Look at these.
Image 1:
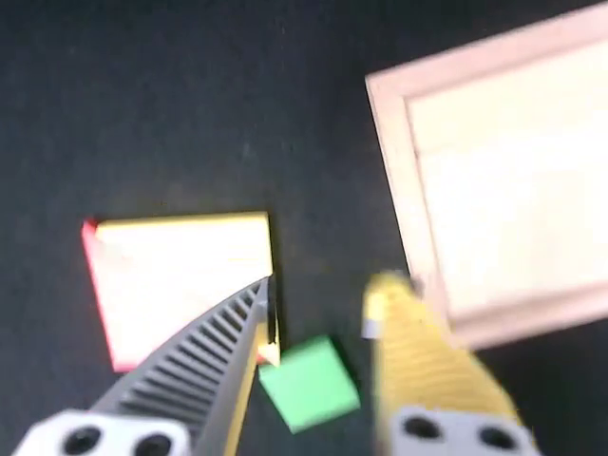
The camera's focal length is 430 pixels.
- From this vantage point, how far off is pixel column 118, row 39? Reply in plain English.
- In camera coordinates, pixel column 118, row 39 has a depth of 14.9 cm.
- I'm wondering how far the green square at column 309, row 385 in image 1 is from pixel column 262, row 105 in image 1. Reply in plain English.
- The distance of pixel column 262, row 105 in image 1 from the green square at column 309, row 385 in image 1 is about 12.2 cm.
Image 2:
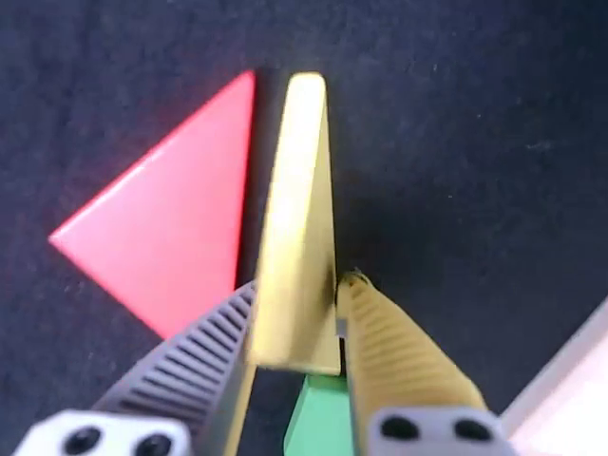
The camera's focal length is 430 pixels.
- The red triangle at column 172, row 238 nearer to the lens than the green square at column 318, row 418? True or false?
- true
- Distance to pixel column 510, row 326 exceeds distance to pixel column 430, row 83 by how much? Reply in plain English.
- Relative to the camera, pixel column 510, row 326 is deeper than pixel column 430, row 83 by 3.3 cm.
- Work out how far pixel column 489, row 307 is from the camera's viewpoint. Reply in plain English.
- The range from the camera to pixel column 489, row 307 is 13.2 cm.
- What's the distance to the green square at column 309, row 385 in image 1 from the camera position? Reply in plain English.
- The distance from the camera to the green square at column 309, row 385 in image 1 comes out to 19.3 cm.
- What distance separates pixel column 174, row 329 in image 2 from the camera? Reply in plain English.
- The distance between the lens and pixel column 174, row 329 in image 2 is 13.0 cm.
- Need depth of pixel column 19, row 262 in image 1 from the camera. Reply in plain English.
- From the lens, pixel column 19, row 262 in image 1 is about 17.6 cm away.
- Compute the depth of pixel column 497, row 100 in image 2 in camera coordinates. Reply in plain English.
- The depth at pixel column 497, row 100 in image 2 is 10.5 cm.
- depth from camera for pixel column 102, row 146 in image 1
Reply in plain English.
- Looking through the camera, pixel column 102, row 146 in image 1 is about 16.0 cm away.
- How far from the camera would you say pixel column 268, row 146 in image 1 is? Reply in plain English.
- By my estimate, pixel column 268, row 146 in image 1 is 15.9 cm from the camera.
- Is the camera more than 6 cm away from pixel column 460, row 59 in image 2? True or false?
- true
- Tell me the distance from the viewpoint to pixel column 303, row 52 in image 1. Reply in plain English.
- Pixel column 303, row 52 in image 1 sits 14.9 cm from the camera.
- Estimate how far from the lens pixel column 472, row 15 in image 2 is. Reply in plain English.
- The distance from the camera to pixel column 472, row 15 in image 2 comes out to 9.7 cm.
